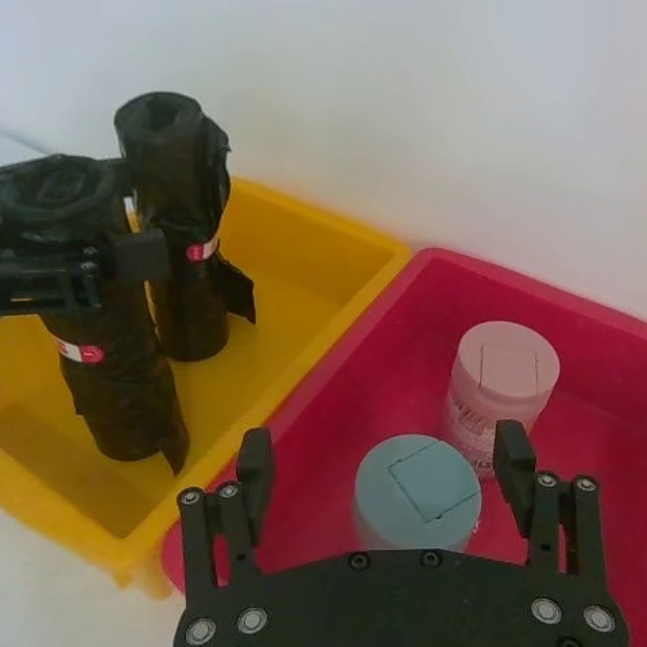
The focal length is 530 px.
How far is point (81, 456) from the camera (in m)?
0.29
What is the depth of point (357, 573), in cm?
10.8
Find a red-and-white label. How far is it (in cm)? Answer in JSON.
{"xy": [84, 352], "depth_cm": 23.5}
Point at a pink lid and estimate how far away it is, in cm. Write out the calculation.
Location: (504, 368)
Edges: (456, 356), (558, 366)
Apparent span = sqrt((558 - 456)^2 + (366 - 356)^2) = 102 px
True span ≈ 4.9 cm
Depth = focal length * true span / apparent span = 530 * 4.9 / 102 = 25.5 cm
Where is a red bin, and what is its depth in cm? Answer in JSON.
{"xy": [630, 403], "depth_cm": 31.5}
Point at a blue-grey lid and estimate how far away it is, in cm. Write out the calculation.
Location: (417, 488)
Edges: (355, 489), (480, 494)
Apparent span = sqrt((480 - 355)^2 + (494 - 489)^2) = 125 px
True span ≈ 4.8 cm
Depth = focal length * true span / apparent span = 530 * 4.8 / 125 = 20.4 cm
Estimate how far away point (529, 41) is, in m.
0.26
